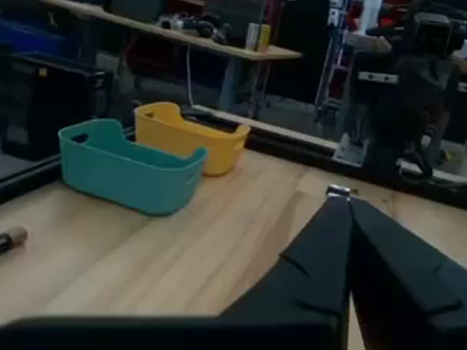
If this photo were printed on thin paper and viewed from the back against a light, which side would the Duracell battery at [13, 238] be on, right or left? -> right
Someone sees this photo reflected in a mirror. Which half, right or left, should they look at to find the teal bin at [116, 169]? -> right
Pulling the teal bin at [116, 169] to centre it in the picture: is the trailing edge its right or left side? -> left
